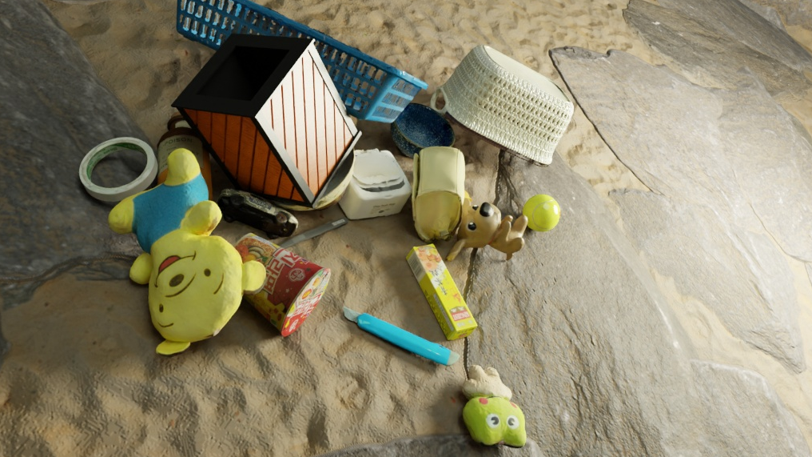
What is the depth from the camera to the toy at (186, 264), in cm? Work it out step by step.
Opposite edges: (131, 196), (218, 334)
Physical span across the line of sight ≈ 19.2 cm
Span in pixels = √((218 - 131)² + (334 - 196)²) = 163 px
Focal length ≈ 730 px
Depth = focal length × physical span / span in pixels = 730 × 19.2 / 163 = 86.0 cm
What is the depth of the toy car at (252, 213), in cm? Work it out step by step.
Opposite edges: (217, 199), (296, 229)
Physical span across the line of sight ≈ 11.5 cm
Span in pixels = √((296 - 217)² + (229 - 199)²) = 85 px
Depth = focal length × physical span / span in pixels = 730 × 11.5 / 85 = 98.8 cm
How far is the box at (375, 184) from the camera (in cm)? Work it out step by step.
Opposite edges: (342, 196), (410, 196)
Physical span across the line of sight ≈ 10.5 cm
Span in pixels = 410 - 342 = 68 px
Depth = focal length × physical span / span in pixels = 730 × 10.5 / 68 = 112.7 cm
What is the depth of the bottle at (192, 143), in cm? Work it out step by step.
Opposite edges: (176, 113), (212, 198)
Physical span across the line of sight ≈ 12.6 cm
Span in pixels = √((212 - 176)² + (198 - 113)²) = 92 px
Depth = focal length × physical span / span in pixels = 730 × 12.6 / 92 = 100.0 cm
